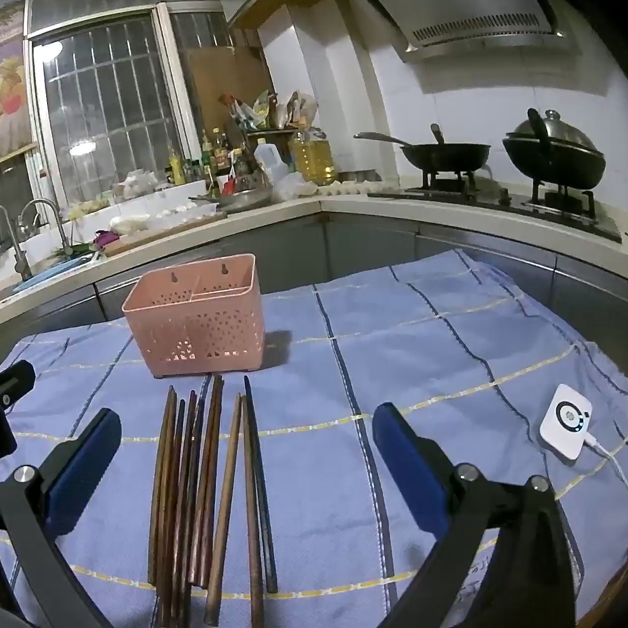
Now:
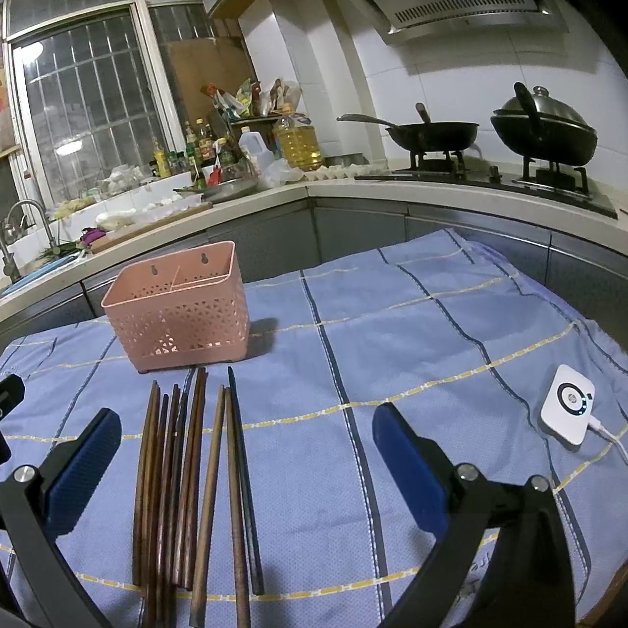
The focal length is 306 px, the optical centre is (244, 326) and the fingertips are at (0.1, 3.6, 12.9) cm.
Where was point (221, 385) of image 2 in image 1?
[237, 393]
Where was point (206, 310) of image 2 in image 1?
[226, 320]
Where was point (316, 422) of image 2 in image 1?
[329, 431]
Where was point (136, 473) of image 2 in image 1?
[153, 476]
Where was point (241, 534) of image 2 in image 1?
[257, 536]
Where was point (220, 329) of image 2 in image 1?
[238, 338]
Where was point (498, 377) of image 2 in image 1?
[500, 394]
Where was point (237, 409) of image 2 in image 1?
[253, 416]
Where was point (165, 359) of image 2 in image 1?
[182, 365]
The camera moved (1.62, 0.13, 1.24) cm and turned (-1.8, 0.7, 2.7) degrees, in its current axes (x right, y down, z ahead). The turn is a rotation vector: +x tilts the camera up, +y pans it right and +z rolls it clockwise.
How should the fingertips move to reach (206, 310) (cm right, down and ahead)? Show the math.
In image 1: (226, 320)
Lens distortion: small
With the camera's turn undone = (226, 320) rotated by (1.8, -0.7, -2.7) degrees = (222, 311)
Disparity in x = 222 - 206 = 16 px
Pixels from centre = 222 - 244 = -22 px
Depth = (focal length * move right - pixels from centre * move ahead) / disparity = (306 * 1.62 - (-22) * 1.24) / 16 = (495.72 - (-27.28)) / 16 = 523 / 16 = 32.7 cm
Right of the camera = (x - centre x) * depth / focal length = (206 - 244) * 32.7 / 306 = -4.1 cm
Down from the camera = (y - centre y) * depth / focal length = (310 - 326) * 32.7 / 306 = -1.7 cm
From the fingertips = (right, down, depth) - fingertips = (-4.1, -1.7, 32.7) - (0.1, 3.6, 12.9) = (-4.2, -5.3, 19.8) cm
Is that point where the fingertips would close? no
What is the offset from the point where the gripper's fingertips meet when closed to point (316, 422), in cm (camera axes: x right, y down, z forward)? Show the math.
In image 1: (329, 431)
Lens distortion: too large to triangulate
Depth ≈ 25.5 cm
Right of the camera ≈ 6.3 cm
Down from the camera ≈ 8.5 cm
From the fingertips = (right, down, depth) - fingertips = (6.3, 8.5, 25.5) - (0.1, 3.6, 12.9) = (6.2, 4.9, 12.6) cm
Is that point where the fingertips would close? no
